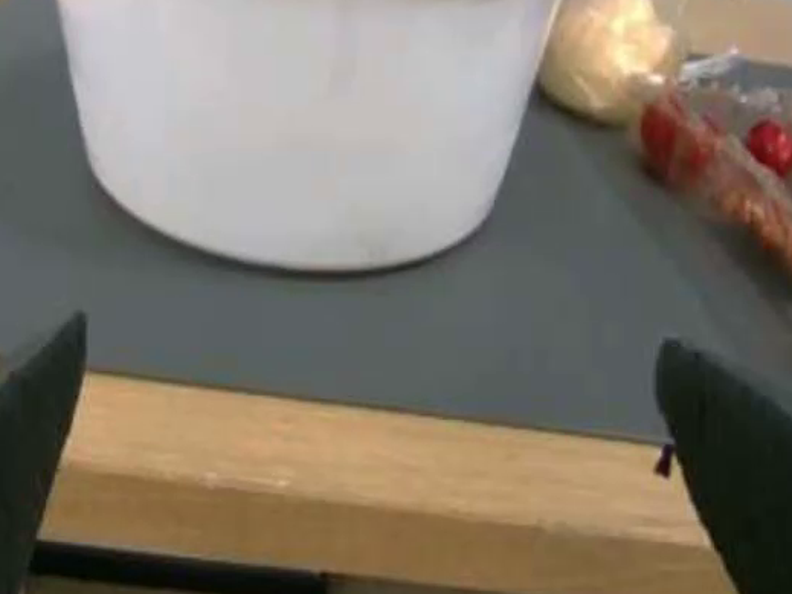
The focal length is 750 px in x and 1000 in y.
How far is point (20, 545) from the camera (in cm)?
10.2
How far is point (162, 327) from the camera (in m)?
0.253
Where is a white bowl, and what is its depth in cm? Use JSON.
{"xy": [309, 25], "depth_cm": 22.7}
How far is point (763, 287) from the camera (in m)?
0.309
